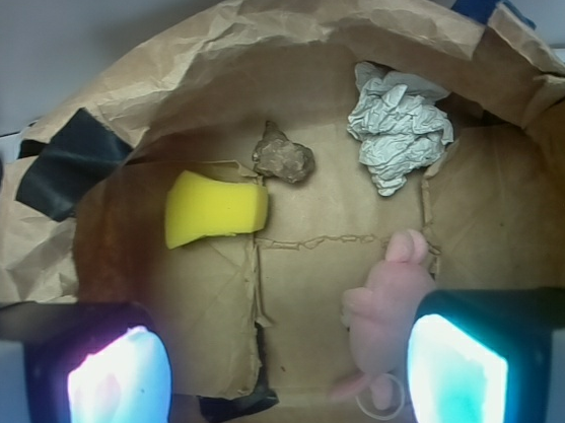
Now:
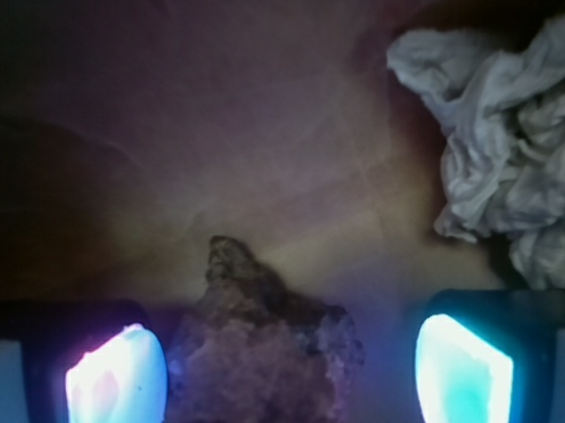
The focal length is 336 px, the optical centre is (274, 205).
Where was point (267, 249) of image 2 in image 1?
[289, 129]
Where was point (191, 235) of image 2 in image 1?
[262, 117]
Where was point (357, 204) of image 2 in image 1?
[327, 120]
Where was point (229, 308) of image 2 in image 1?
[277, 138]
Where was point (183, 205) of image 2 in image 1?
[263, 104]
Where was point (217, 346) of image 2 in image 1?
[272, 146]
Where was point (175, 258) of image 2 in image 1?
[254, 124]
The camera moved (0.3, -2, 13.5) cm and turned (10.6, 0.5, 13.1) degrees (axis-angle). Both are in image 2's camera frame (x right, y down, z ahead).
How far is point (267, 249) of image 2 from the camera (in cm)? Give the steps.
Same point in image 1: (289, 129)
Lens distortion: small
With the camera's turn undone = (289, 129) rotated by (-10.6, -0.5, -13.1) degrees = (276, 191)
Shift in y = 191 − 249 = -58 px
Pixels from centre = 191 − 205 = -14 px
Depth = (focal length × move down − pixels from centre × move ahead) ÷ shift = (336 × (-2) − (-14) × 13.5) ÷ (-58) = (-672 − (-189)) ÷ (-58) = -483 ÷ (-58) = 8.3 cm
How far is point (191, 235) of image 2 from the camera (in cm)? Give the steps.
Same point in image 1: (262, 117)
Lens distortion: small
With the camera's turn undone = (262, 117) rotated by (-10.6, -0.5, -13.1) degrees = (247, 186)
Shift in x = 247 − 191 = 56 px
Pixels from centre = 247 − 274 = -27 px
Depth = (focal length × move right − pixels from centre × move ahead) ÷ shift = (336 × 0.3 − (-27) × 13.5) ÷ 56 = (100.8 − (-364.5)) ÷ 56 = 465.3 ÷ 56 = 8.3 cm
